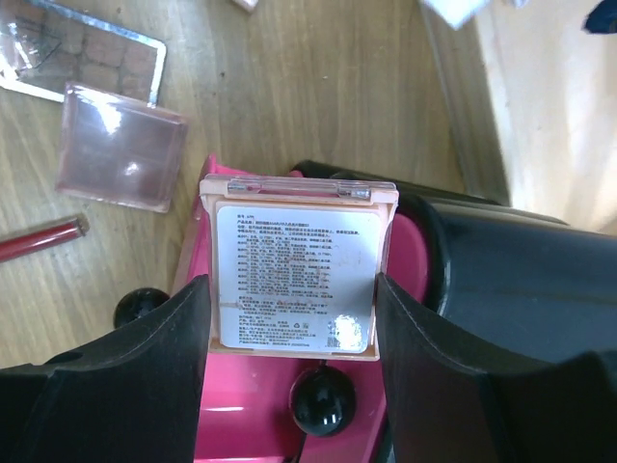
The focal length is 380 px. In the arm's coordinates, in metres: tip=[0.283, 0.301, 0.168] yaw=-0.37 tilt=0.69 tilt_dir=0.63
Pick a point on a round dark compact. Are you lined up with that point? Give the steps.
Round dark compact: at (322, 394)
Spot straight below the gripper: (295, 283)
Error right in the picture ≈ 0.009 m
Error up in the picture ≈ -0.052 m
Picture right, in the arm's axes = (cos(yaw), sin(yaw)) = (cos(-0.37), sin(-0.37)) = (0.932, -0.362)
Picture up, in the arm's axes = (-sin(yaw), cos(yaw)) = (0.362, 0.932)
Move = error right × picture right + error up × picture up = 0.009 × (0.932, -0.362) + (-0.052) × (0.362, 0.932) = (-0.010, -0.052) m
Goal = tip + move = (0.283, 0.301) + (-0.010, -0.052) = (0.273, 0.249) m
Length of the move = √((-0.010)² + (-0.052)²) = 0.053 m
Lined up (within 0.02 m)? 0.053 ≥ 0.02, so no
